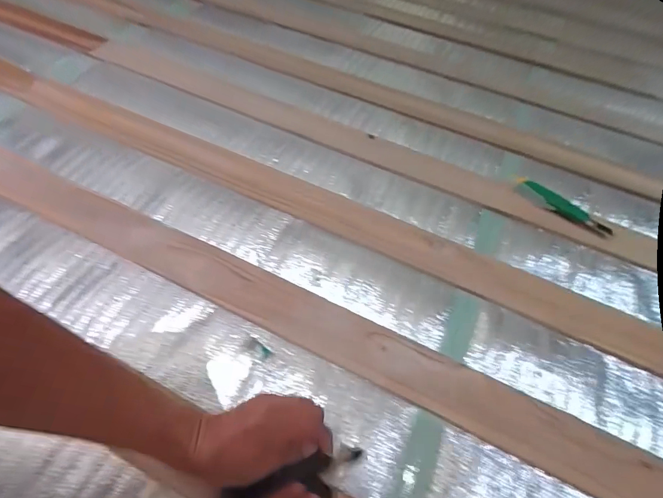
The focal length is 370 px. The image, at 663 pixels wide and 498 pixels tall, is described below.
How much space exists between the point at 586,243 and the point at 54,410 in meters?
0.76

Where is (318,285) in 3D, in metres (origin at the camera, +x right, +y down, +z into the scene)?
(-0.021, 0.057, 0.586)

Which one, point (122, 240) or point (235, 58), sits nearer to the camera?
point (122, 240)

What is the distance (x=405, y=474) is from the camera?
0.44 meters

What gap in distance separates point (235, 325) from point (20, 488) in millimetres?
290

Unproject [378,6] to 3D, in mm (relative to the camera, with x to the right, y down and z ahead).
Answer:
(133, -689, 1054)

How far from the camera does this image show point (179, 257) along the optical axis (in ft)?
1.97

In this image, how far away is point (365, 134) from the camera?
809mm

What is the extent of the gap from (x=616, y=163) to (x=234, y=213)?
2.432ft

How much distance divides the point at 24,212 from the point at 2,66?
46.8cm

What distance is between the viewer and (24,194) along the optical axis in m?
0.65

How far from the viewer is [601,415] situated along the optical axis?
0.49 m

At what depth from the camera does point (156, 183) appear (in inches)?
27.07

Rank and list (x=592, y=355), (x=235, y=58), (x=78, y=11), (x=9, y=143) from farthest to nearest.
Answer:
(x=78, y=11) → (x=235, y=58) → (x=9, y=143) → (x=592, y=355)

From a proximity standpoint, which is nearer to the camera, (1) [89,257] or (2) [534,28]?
(1) [89,257]

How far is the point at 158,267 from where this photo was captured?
0.59 metres

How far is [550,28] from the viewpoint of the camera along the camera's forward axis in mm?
1034

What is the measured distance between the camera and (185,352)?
1.689 ft

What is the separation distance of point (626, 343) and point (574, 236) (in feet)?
0.64

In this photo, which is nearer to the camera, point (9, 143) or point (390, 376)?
point (390, 376)

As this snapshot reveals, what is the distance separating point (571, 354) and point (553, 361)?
3.1 cm

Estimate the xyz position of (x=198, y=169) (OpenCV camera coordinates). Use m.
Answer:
(-0.252, -0.150, 0.699)

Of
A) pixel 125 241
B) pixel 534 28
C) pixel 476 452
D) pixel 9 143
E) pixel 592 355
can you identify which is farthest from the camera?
pixel 534 28
